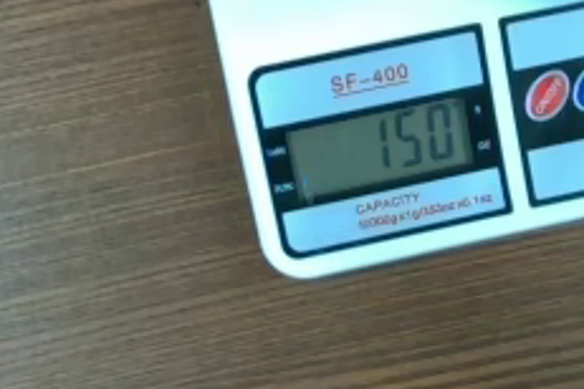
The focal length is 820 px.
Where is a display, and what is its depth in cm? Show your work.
Pixel: (395, 145)
Edge pixels: (293, 168), (466, 130)
Apparent span = √((466 - 293)² + (168 - 130)²) = 177 px
Actual span ≈ 5.1 cm
Distance = focal length × actual span / apparent span = 820 × 5.1 / 177 = 23.6 cm
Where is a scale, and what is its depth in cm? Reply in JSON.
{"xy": [489, 84], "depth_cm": 23.6}
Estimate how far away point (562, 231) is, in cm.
25.7
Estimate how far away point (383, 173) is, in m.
0.237
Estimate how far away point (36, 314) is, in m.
0.248
